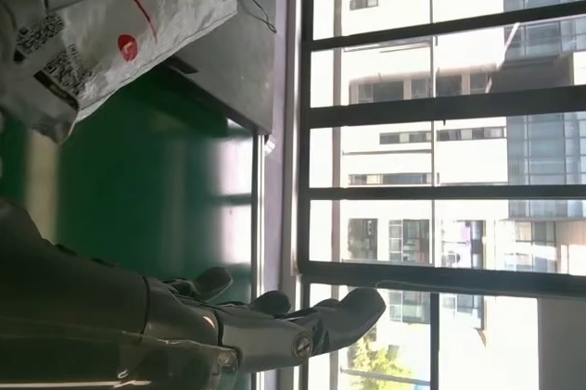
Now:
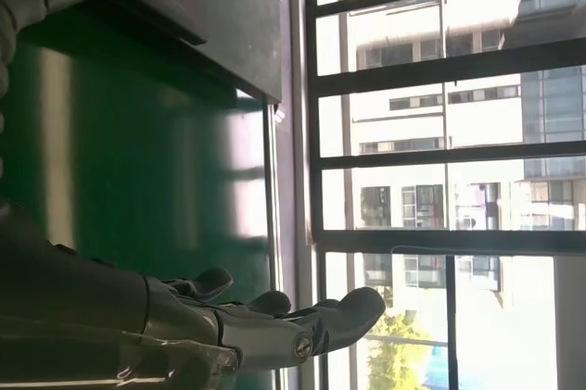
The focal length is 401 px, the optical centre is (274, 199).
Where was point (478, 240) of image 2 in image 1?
[463, 278]
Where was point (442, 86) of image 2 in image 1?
[431, 124]
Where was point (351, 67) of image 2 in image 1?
[344, 100]
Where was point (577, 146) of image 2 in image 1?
[559, 190]
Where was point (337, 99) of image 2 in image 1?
[329, 131]
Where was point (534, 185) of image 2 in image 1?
[518, 225]
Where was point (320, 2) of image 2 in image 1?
[316, 37]
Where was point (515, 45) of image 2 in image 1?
[502, 90]
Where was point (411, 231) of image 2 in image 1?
[396, 265]
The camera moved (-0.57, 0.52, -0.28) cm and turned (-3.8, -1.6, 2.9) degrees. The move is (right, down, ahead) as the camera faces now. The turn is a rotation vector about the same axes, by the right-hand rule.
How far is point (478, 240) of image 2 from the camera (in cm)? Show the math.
Match in image 1: (463, 278)
Lens distortion: small
Corrected for the turn = (463, 278) rotated by (3.8, 1.6, -2.9) degrees = (478, 242)
Parallax in y = 242 − 240 = 2 px, too small to triangulate
Estimated depth ≈ 234.7 cm
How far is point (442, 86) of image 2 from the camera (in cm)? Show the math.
Match in image 1: (431, 124)
Lens distortion: small
Corrected for the turn = (431, 124) rotated by (3.8, 1.6, -2.9) degrees = (442, 87)
Parallax in y = 87 − 86 = 1 px, too small to triangulate
Estimated depth ≈ 244.7 cm
